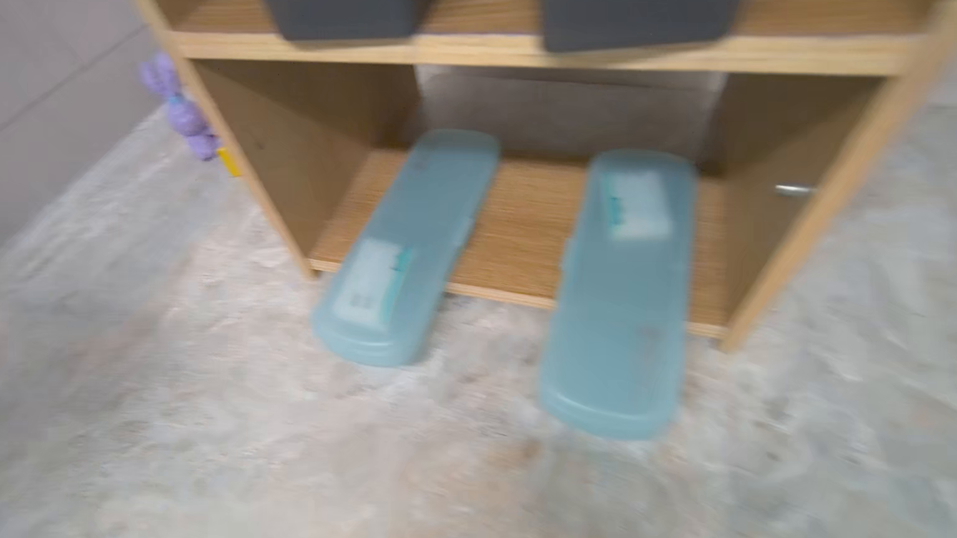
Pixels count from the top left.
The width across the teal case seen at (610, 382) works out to eight centimetres.
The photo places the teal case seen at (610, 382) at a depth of twenty-three centimetres.
